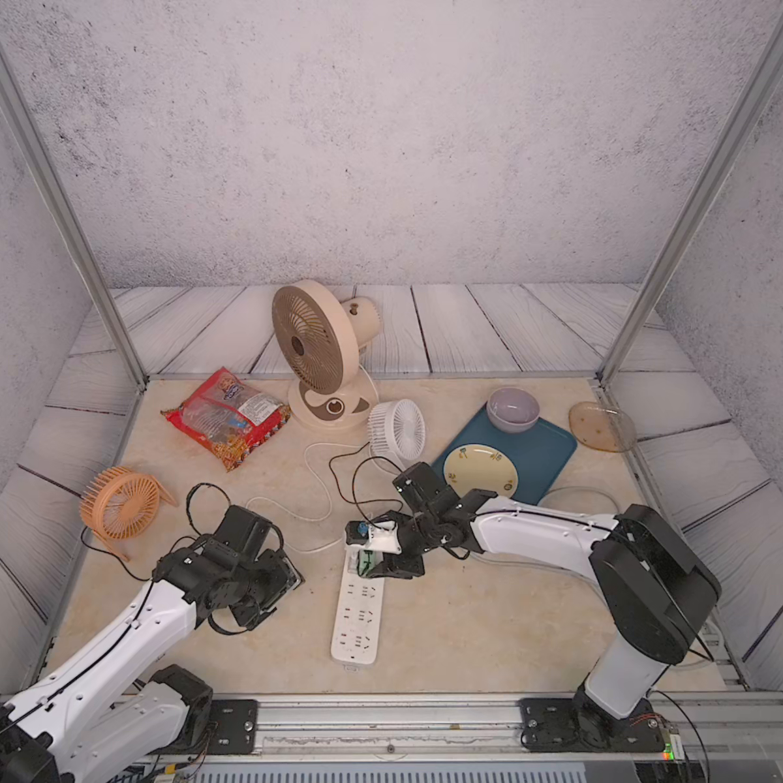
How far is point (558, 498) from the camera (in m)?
1.004
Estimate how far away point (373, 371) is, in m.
1.266
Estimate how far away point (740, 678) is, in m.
0.820
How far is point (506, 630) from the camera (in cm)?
84.4
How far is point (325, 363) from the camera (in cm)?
96.3
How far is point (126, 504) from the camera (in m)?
0.895
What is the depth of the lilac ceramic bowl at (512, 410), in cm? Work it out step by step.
Real size ≈ 12.1 cm
Opposite edges: (485, 410), (539, 410)
Size in the image = 539 - 485 = 54 px
Focal length ≈ 490 px
Depth = focal length * real size / size in the image = 490 * 12.1 / 54 = 109.8 cm
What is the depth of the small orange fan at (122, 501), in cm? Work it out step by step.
Real size ≈ 15.3 cm
Opposite edges: (95, 472), (150, 530)
Size in the image = sqrt((150 - 95)^2 + (530 - 472)^2) = 80 px
Depth = focal length * real size / size in the image = 490 * 15.3 / 80 = 93.7 cm
